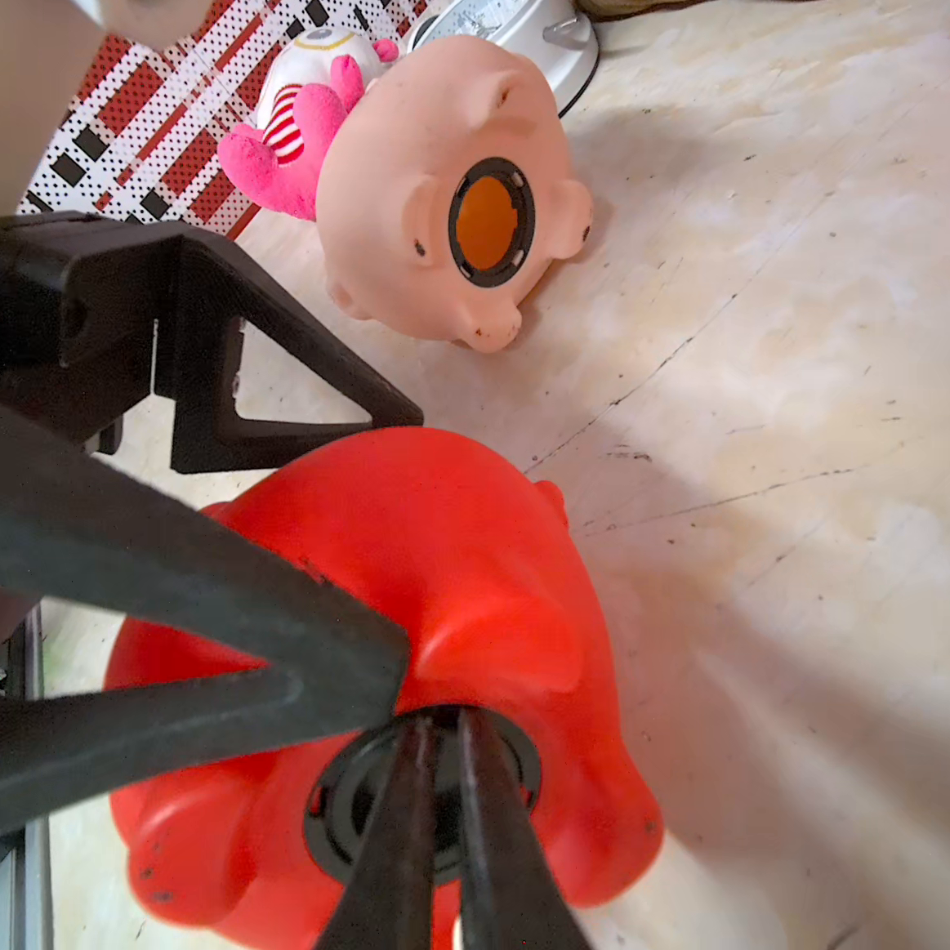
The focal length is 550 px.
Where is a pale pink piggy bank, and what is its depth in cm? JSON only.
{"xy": [453, 203], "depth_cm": 20.3}
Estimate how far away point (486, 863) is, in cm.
6.6
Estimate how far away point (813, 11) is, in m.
0.250
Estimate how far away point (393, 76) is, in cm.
21.4
